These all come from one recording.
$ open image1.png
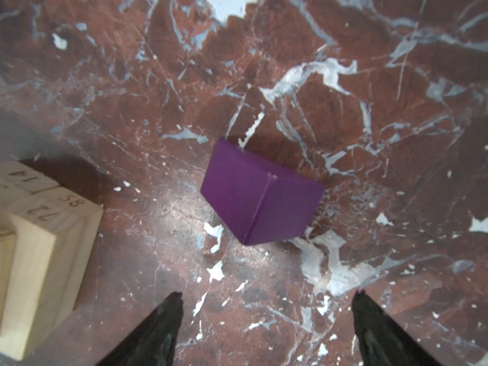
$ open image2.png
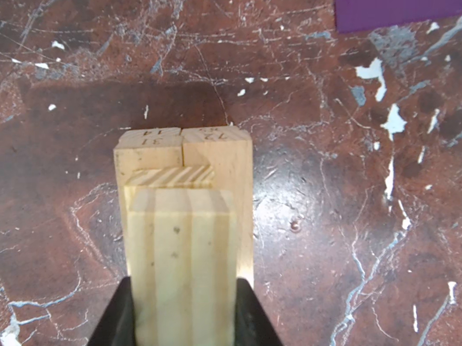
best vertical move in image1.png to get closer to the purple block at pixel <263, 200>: up
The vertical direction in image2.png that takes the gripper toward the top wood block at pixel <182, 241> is up.
